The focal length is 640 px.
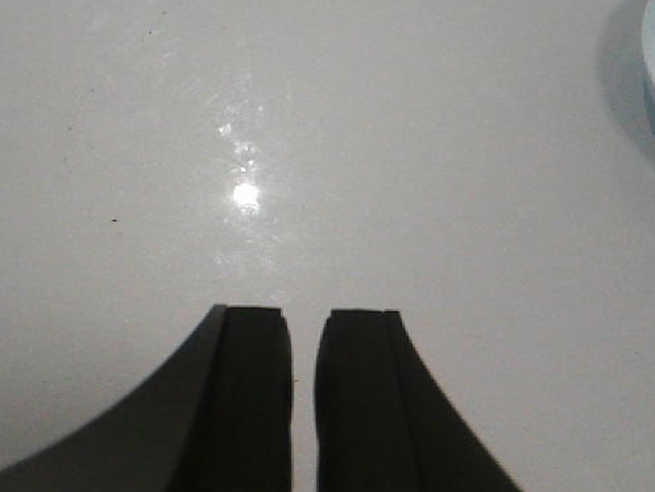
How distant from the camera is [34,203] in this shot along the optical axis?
0.348 meters

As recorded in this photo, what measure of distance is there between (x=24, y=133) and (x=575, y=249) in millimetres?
308

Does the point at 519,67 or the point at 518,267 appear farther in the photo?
the point at 519,67

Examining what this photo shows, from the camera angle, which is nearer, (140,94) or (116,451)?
(116,451)

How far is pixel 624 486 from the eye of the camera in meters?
0.274

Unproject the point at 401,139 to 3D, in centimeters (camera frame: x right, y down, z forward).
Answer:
(4.0, -5.9, 35.3)

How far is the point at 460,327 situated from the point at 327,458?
22.9 cm

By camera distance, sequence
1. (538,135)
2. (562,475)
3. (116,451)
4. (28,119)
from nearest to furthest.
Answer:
(116,451)
(562,475)
(538,135)
(28,119)

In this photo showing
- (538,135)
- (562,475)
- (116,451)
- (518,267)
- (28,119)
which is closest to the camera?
(116,451)

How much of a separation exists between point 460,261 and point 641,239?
87 millimetres

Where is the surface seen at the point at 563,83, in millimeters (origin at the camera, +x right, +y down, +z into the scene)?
(132, -91, 362)

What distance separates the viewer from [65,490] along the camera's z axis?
0.066 meters

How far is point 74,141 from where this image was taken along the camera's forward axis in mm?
365

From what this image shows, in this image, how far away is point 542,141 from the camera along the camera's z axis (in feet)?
1.139

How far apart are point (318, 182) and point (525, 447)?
16.0 centimetres

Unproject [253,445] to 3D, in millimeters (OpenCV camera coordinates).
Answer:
(-9, 24, 81)

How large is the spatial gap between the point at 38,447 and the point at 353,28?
0.283 m

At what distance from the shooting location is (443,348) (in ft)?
0.991

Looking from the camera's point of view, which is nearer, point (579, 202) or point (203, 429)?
point (203, 429)

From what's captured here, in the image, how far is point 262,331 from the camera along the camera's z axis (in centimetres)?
10.7

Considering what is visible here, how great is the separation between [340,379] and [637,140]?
30.6 cm

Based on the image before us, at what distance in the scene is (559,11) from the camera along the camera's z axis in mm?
385

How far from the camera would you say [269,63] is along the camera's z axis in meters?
0.382
